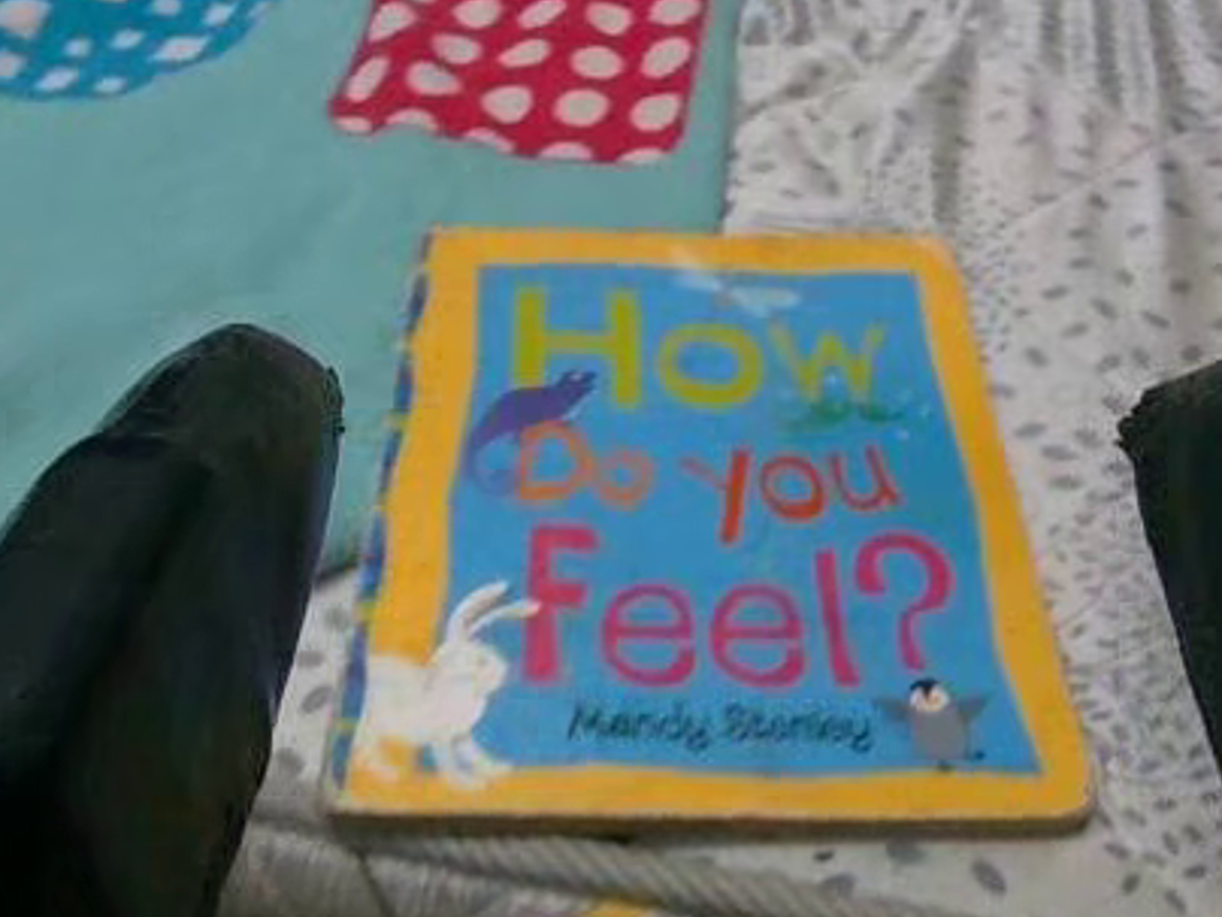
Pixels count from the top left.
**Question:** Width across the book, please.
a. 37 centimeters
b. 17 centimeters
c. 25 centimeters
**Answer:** b. 17 centimeters

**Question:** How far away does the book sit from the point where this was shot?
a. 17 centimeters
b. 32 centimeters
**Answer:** b. 32 centimeters

